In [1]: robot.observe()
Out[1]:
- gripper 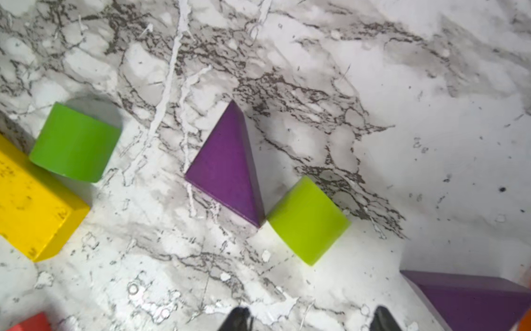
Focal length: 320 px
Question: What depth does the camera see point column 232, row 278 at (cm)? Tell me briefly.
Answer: Estimated at 17.5 cm.

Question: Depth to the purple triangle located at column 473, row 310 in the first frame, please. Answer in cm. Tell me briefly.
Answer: Close to 13.4 cm.

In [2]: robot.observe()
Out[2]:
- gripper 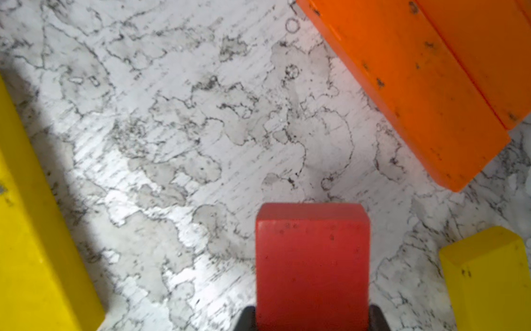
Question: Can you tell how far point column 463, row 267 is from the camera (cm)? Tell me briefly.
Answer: Close to 11.3 cm.

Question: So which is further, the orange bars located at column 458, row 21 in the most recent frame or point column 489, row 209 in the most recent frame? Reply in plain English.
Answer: Point column 489, row 209 in the most recent frame, I'd say.

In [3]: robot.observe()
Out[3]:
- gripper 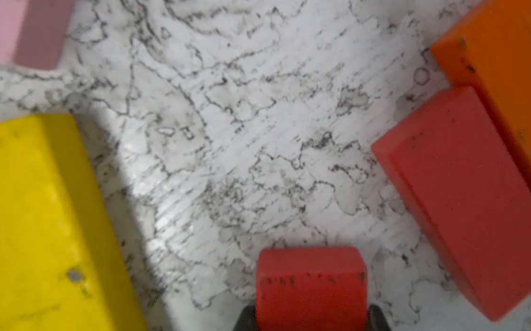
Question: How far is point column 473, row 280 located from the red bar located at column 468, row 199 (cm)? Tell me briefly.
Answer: Looks like 2.3 cm.

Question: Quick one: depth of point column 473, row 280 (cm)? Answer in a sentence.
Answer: That's 8.5 cm.

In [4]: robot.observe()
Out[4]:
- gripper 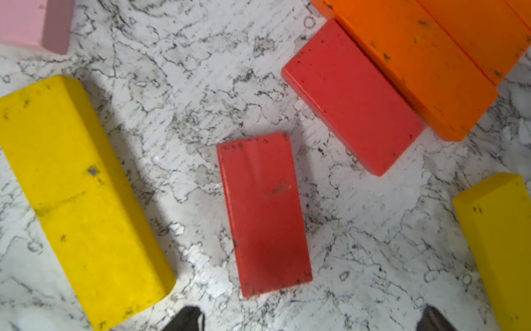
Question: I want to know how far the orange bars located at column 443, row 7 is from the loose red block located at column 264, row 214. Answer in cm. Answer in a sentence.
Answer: It comes to 11.4 cm.

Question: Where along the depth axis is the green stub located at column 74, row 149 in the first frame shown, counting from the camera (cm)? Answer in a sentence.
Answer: It's roughly 17.5 cm from the lens.

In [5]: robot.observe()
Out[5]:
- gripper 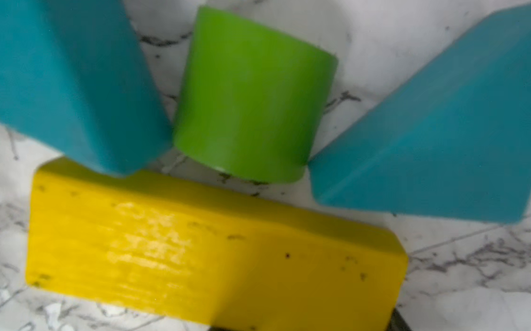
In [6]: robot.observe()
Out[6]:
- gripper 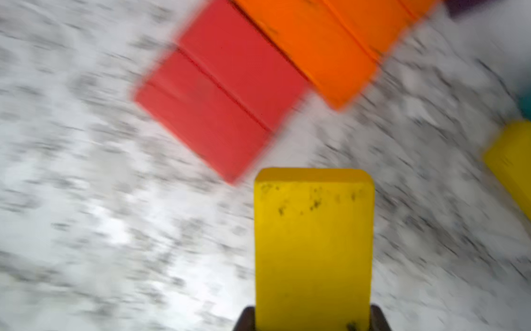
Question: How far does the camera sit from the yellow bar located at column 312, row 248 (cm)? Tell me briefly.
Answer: Maybe 7.7 cm.

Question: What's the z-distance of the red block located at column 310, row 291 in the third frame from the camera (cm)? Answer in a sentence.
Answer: I'd say 8.5 cm.

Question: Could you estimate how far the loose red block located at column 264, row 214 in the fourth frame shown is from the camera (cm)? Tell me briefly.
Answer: Roughly 13.4 cm.

